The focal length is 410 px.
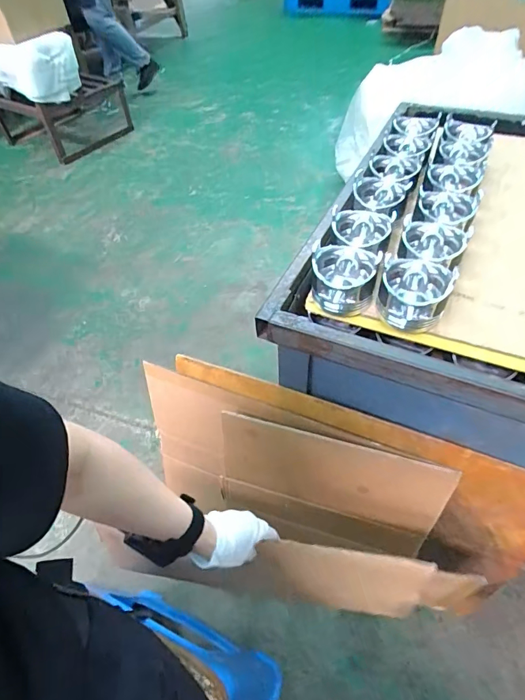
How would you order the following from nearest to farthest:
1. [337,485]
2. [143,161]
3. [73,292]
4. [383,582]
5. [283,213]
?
[383,582], [337,485], [73,292], [283,213], [143,161]

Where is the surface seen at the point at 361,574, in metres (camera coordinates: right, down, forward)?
(0.148, 0.335, 0.603)

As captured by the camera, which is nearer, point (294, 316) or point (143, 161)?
point (294, 316)

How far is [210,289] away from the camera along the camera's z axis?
5.284 feet

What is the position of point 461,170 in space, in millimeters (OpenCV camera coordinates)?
(341, -308, 698)

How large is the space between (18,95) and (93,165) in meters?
0.454

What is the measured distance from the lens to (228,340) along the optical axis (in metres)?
1.456

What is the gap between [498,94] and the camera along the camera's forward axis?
1748 millimetres

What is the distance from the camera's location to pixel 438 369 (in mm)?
462

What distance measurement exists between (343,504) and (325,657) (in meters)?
0.356

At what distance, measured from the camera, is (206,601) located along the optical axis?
86.6cm

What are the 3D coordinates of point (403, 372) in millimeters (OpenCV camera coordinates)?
(168, 27, 483)

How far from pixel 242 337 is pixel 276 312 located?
36.61 inches

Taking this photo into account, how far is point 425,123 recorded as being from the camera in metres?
0.807

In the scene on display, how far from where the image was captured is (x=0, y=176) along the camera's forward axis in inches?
87.13

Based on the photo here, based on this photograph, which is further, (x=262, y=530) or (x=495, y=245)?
(x=495, y=245)

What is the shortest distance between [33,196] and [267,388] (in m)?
1.995

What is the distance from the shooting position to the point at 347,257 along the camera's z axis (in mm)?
575

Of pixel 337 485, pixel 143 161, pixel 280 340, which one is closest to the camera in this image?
pixel 280 340

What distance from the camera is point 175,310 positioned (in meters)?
1.526

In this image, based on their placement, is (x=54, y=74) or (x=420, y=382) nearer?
(x=420, y=382)

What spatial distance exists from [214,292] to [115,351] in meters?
0.435

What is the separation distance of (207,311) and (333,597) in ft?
3.574
